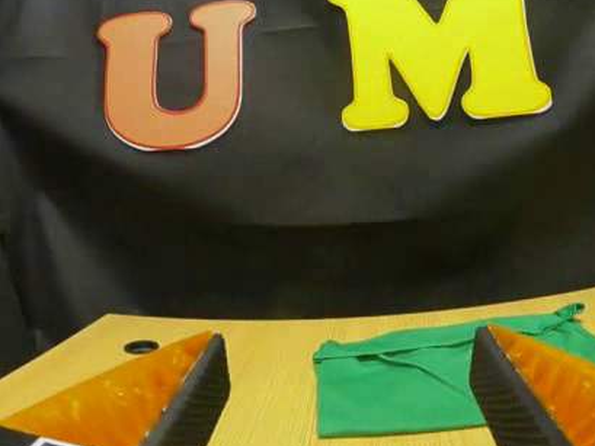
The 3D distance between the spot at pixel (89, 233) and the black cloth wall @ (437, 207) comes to 61.6 centimeters.
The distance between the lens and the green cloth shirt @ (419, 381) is 48.5 centimeters.
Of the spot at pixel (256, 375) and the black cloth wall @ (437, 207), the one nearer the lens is the spot at pixel (256, 375).
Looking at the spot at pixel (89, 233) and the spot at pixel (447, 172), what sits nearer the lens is the spot at pixel (447, 172).
